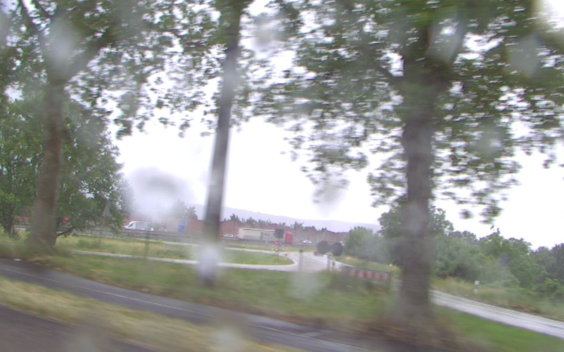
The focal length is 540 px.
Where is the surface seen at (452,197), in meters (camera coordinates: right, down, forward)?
(4.00, 0.51, 12.89)

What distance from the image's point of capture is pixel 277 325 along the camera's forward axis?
9504mm

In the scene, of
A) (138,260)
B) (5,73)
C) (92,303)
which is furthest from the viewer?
(138,260)

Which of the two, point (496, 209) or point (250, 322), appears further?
point (496, 209)

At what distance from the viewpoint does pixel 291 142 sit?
49.0 feet

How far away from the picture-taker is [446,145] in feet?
56.1

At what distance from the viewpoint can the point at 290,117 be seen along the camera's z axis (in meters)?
9.17

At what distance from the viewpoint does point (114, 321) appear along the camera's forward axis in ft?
23.2

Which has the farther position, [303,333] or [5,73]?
[5,73]

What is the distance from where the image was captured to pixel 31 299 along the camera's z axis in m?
7.96

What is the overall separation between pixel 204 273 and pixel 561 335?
380 inches

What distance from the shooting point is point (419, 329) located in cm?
939

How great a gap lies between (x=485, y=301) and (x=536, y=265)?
29083 mm

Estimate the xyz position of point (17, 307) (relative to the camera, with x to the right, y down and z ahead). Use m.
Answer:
(-3.84, 1.83, 7.63)

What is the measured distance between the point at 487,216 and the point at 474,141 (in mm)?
1811

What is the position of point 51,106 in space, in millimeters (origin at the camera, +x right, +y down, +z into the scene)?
(-6599, -1908, 15745)

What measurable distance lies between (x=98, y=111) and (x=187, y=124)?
3172 mm

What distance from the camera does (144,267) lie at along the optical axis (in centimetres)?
1874

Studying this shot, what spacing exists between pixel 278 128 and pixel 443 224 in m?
69.0

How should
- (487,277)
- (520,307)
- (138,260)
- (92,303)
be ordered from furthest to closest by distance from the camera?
1. (487,277)
2. (520,307)
3. (138,260)
4. (92,303)

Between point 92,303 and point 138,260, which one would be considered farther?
point 138,260

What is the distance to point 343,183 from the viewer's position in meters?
15.0

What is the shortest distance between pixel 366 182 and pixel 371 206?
2.45 feet
